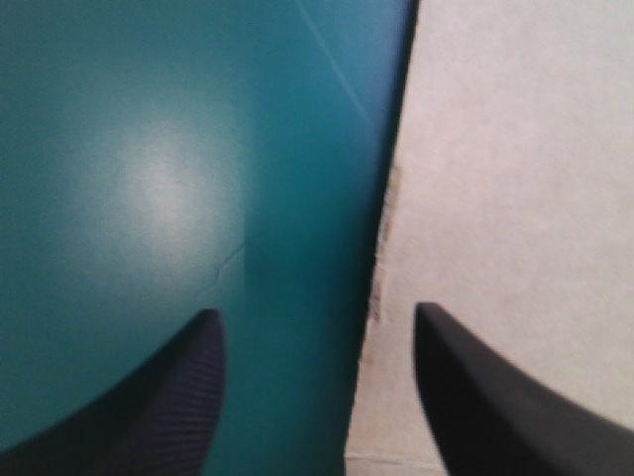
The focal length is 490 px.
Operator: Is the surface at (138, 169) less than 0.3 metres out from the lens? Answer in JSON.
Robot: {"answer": true}
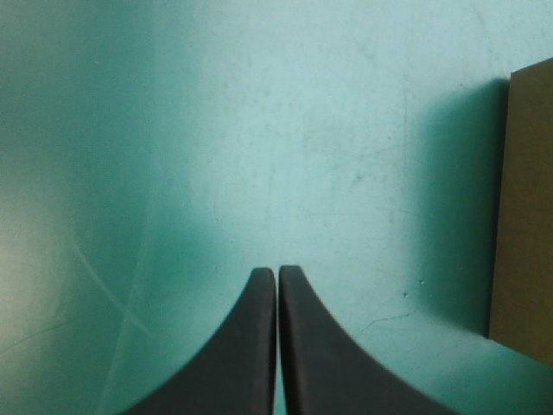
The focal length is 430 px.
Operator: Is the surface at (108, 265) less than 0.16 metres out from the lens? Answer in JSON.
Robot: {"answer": false}
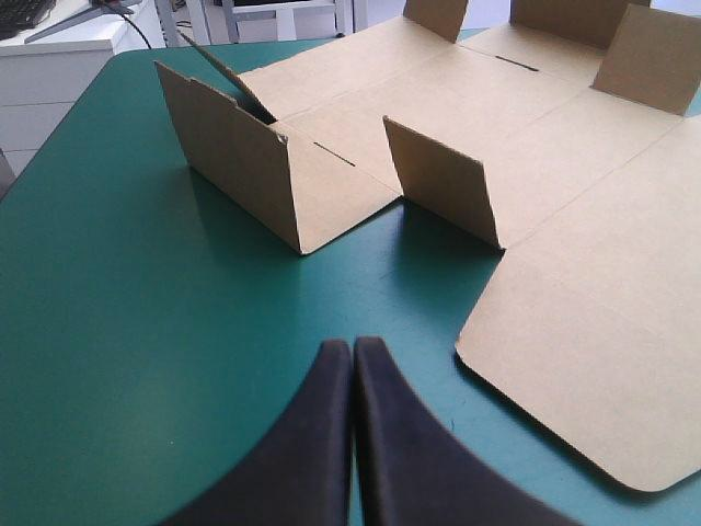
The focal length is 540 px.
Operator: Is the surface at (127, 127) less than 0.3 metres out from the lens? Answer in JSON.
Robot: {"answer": false}
